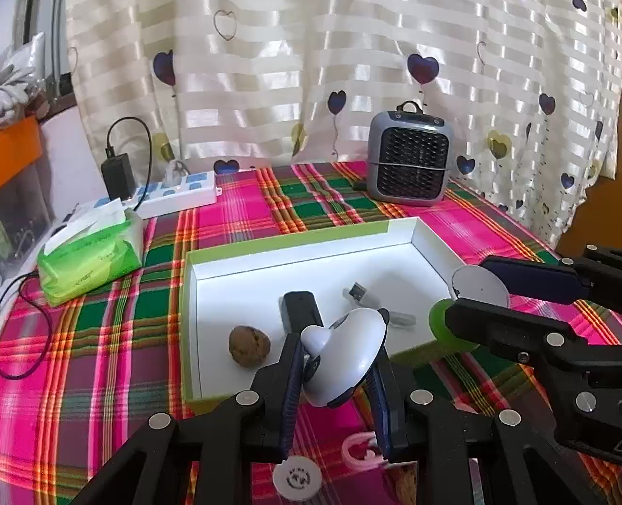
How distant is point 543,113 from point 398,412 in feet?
3.04

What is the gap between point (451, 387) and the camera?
180mm

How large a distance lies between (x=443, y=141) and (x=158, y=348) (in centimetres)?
39.9

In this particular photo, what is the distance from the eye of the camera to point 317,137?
0.50m

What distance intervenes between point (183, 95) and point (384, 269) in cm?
38.7

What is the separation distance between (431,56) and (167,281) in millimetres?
569

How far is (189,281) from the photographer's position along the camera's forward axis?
23.5 cm

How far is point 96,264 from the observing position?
0.822 feet

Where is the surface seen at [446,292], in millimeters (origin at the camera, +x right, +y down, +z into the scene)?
(130, 38, 258)

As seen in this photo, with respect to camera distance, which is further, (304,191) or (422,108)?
(422,108)

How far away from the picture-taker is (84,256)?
0.821ft

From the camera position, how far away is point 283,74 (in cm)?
41.8

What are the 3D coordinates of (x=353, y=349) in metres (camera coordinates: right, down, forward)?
(0.014, 0.033, 0.095)

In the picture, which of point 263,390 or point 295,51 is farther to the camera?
point 295,51

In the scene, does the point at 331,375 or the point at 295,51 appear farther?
the point at 295,51

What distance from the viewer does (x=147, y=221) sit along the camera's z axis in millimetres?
378

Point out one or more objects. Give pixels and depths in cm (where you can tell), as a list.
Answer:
- grey heater (411, 158): 36.0 cm
- green tissue pack (92, 253): 25.4 cm
- small USB adapter (375, 305)
- power strip (176, 191): 38.9 cm
- brown walnut-like ball (249, 344): 18.7 cm
- white rounded gadget (347, 348): 9.6 cm

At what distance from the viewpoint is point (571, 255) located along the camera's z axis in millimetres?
715
